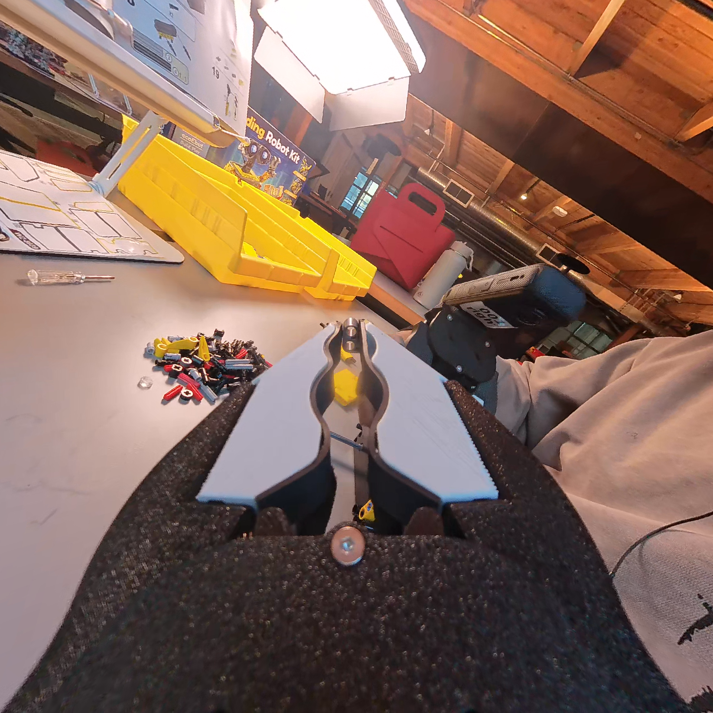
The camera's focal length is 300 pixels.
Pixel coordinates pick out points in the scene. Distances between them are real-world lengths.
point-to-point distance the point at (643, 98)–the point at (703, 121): 63.4 cm
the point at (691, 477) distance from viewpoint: 21.6 cm
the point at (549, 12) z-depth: 283.3 cm
